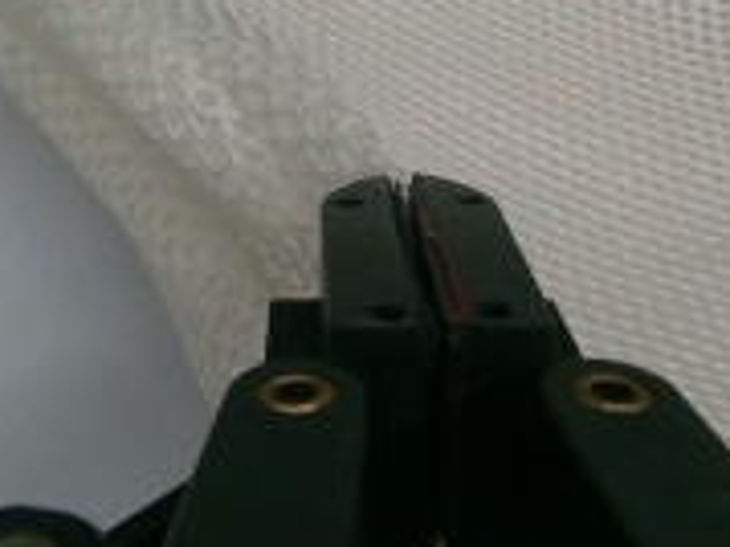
The distance between the camera and the spot at (152, 67) comes out to 5.2in.
Straight-line distance, the spot at (727, 361) to the spot at (430, 255): 3.7in.
By my estimate, the spot at (144, 242) is 5.7in from the camera.
The spot at (79, 59) appears at a camera distance of 5.6in.
The z-distance from the camera to the spot at (210, 483) is 2.5in.
Of the spot at (2, 336) and the spot at (430, 255), the more remote from the camera is the spot at (2, 336).
The scene depth at the spot at (727, 361) is 6.5in.
